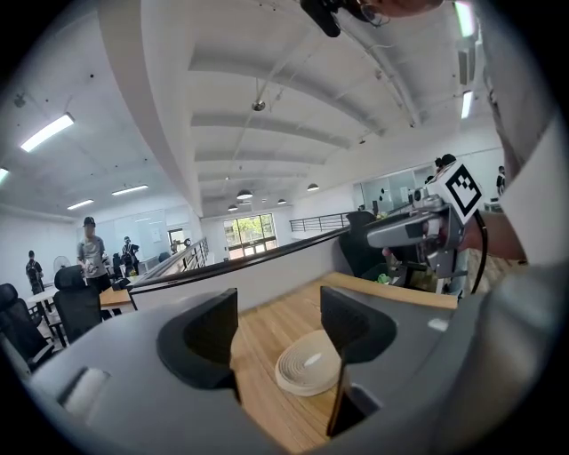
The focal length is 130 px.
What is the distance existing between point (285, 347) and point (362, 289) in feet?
1.68

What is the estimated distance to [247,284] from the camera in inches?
27.57

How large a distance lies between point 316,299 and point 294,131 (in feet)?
14.21

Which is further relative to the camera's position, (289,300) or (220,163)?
(220,163)

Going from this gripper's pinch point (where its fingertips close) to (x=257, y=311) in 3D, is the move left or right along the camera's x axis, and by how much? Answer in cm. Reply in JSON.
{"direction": "left", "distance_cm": 14.2}

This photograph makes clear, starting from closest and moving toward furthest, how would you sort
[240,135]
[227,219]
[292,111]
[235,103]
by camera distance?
[235,103]
[292,111]
[240,135]
[227,219]

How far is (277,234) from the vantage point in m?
6.26

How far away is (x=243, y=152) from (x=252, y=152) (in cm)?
33.1

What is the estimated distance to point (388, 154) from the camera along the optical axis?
3.88m

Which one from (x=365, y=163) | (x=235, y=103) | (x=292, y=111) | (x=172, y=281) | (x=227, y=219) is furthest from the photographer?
(x=227, y=219)

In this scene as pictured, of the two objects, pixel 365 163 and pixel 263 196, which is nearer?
pixel 365 163

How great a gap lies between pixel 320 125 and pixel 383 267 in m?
4.28

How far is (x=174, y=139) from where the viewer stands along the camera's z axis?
1.20m

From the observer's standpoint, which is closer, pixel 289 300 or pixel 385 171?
pixel 289 300

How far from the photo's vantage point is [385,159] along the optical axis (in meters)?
4.01

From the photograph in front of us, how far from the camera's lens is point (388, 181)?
4.90 metres

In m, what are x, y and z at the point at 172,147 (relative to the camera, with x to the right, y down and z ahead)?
(-1.233, -0.872, 1.128)

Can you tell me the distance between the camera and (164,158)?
3.855ft

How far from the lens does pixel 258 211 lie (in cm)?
626.8

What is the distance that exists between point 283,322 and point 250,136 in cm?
432.9

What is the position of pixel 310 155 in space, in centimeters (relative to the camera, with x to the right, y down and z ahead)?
(123.4, -306.7, 537.3)

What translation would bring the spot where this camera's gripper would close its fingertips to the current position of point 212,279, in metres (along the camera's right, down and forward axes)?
(-0.366, 0.222, 0.505)

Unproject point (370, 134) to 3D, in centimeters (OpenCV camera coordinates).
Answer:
(326.0, -338.0, 389.2)

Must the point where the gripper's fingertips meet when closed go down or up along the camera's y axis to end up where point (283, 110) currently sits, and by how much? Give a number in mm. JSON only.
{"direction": "up", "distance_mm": 2868}

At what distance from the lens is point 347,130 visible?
3769mm

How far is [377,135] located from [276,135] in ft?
12.18

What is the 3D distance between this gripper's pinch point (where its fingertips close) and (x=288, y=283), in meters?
0.78
